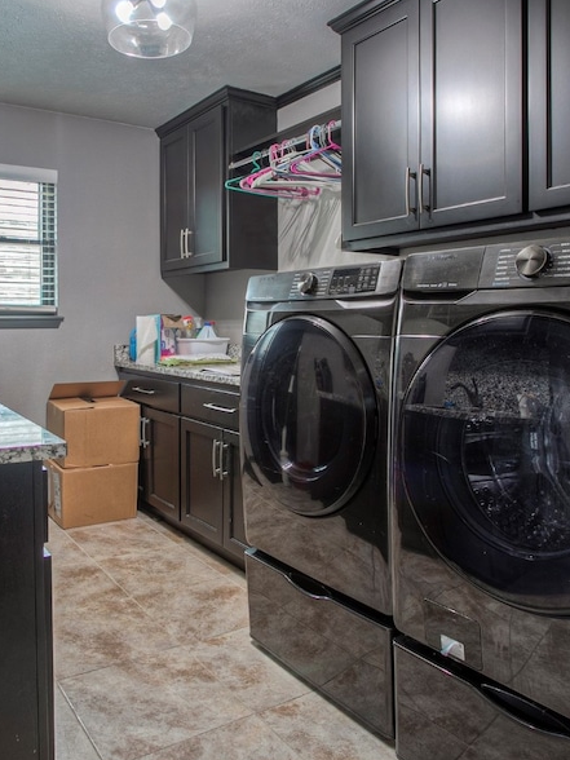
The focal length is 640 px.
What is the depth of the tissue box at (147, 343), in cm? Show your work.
Opposite edges: (147, 315), (147, 366)
Actual size: about 31.9 cm
Size in pixels = 366 - 315 = 51 px
Depth = focal length * actual size / size in pixels = 640 * 31.9 / 51 = 400.3 cm
